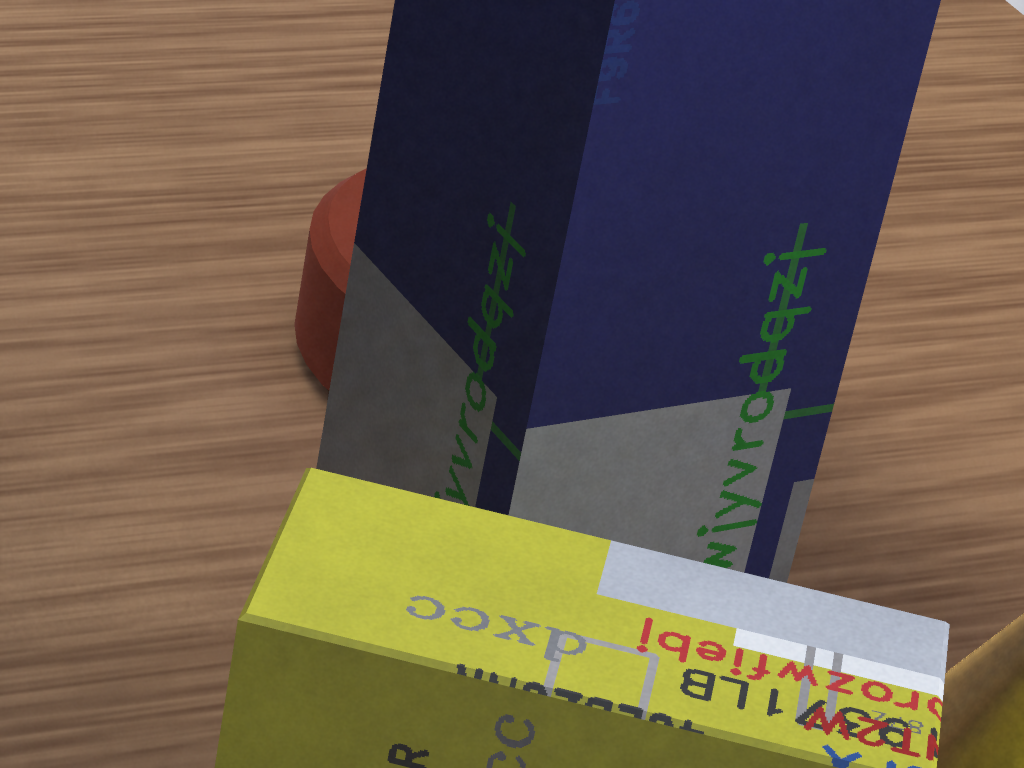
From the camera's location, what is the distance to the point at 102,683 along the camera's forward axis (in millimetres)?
645

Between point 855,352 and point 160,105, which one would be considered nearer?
point 855,352

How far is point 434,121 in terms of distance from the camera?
1.836ft

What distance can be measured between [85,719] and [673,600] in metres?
0.240

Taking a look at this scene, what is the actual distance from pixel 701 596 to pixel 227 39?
522mm

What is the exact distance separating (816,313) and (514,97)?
0.238 ft

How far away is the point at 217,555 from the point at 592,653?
292 mm

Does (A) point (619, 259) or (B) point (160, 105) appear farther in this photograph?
(B) point (160, 105)

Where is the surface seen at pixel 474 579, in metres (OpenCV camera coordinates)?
(-0.005, 0.026, 0.419)

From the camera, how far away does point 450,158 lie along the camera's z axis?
55.6 cm

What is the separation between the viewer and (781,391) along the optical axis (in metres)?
0.573

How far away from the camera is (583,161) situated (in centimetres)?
51.9

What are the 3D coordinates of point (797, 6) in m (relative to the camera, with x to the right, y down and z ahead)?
(0.048, -0.063, 0.524)

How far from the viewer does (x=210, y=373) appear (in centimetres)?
75.7

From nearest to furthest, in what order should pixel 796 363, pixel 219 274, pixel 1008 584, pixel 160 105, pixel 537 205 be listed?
pixel 537 205 < pixel 796 363 < pixel 1008 584 < pixel 219 274 < pixel 160 105

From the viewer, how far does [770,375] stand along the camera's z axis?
1.867 feet

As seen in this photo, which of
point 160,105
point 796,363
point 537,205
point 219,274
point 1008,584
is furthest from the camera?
point 160,105

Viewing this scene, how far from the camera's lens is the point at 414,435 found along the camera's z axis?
0.581m

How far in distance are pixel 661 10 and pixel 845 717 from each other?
0.148 metres

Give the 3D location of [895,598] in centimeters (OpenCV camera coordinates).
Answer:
(8.9, 5.0, 72.4)

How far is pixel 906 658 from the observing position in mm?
421

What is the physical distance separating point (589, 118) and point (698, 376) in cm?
6.5

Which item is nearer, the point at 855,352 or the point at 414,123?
the point at 414,123
